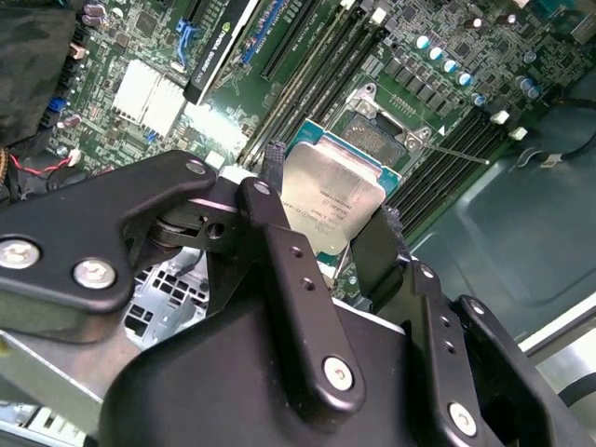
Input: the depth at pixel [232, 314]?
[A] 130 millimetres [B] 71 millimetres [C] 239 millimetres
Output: B
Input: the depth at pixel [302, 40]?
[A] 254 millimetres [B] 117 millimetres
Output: A
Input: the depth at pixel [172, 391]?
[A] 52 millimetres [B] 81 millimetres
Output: A
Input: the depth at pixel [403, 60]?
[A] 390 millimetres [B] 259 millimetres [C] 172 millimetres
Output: B
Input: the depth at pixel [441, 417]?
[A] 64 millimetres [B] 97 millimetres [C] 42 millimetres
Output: A
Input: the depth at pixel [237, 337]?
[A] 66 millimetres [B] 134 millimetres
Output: A
